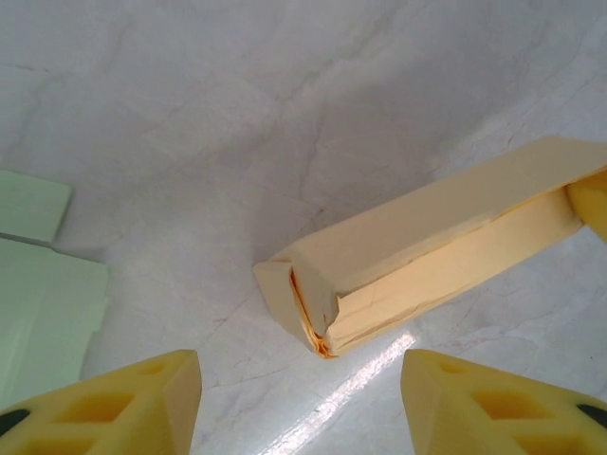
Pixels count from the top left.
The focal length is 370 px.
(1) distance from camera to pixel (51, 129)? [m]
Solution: Approximately 0.221 m.
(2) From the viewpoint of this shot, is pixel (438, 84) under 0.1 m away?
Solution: No
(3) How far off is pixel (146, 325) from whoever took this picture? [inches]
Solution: Maybe 8.8 in.
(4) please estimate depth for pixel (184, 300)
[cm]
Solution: Looks like 22.9 cm.
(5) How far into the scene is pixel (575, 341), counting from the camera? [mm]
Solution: Estimated at 298 mm.
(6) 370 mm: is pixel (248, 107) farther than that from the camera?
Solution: No
